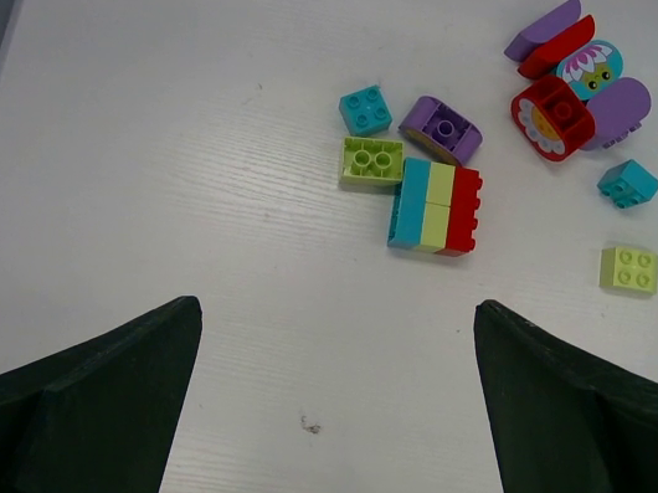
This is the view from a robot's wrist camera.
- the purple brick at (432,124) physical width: 3.8 centimeters
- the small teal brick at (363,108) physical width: 3.5 centimeters
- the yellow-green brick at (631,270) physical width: 4.2 centimeters
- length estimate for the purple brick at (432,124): 5.8 centimeters
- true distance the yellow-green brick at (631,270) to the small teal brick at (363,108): 24.6 centimeters
